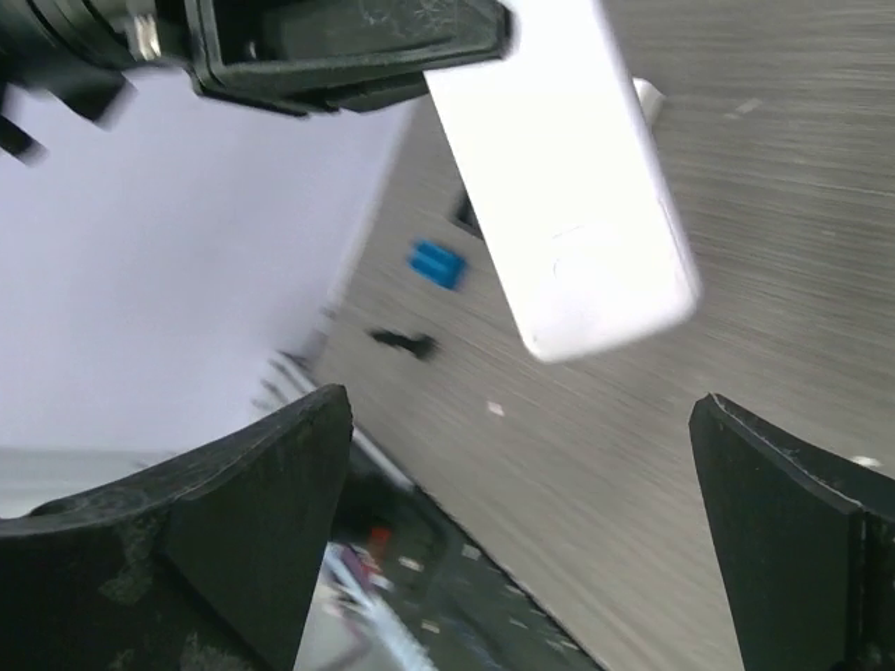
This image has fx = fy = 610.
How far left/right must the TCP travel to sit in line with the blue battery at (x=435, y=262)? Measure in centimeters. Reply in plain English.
The left-right offset of the blue battery at (x=435, y=262) with respect to the end effector is 9.0 centimeters to the left.
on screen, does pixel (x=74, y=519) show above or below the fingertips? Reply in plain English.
Pixel (x=74, y=519) appears below the fingertips in the image.
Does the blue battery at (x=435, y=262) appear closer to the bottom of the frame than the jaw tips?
No.
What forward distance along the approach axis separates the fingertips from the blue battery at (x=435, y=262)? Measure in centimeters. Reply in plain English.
Along the gripper's pointing direction, the blue battery at (x=435, y=262) lies ahead of the fingertips by 34.0 centimeters.
